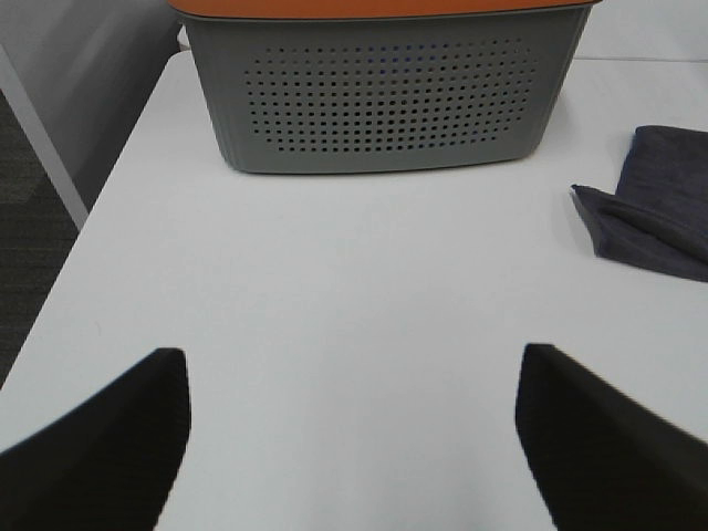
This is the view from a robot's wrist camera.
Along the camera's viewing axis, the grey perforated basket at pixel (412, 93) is 47.5 cm out.
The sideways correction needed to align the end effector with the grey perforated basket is 5.8 cm right.
